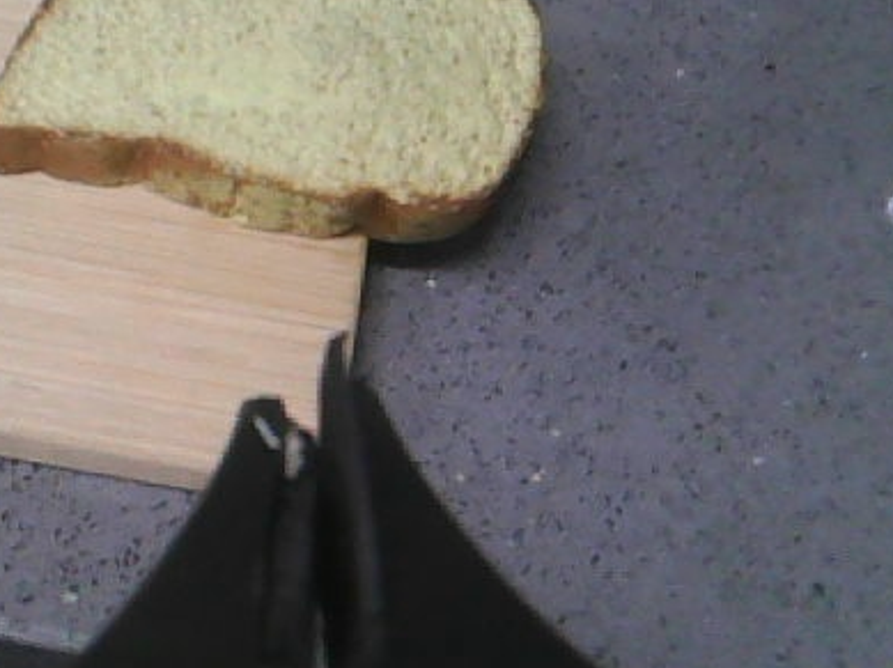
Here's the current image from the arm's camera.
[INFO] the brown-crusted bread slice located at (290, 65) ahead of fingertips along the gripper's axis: 200 mm.
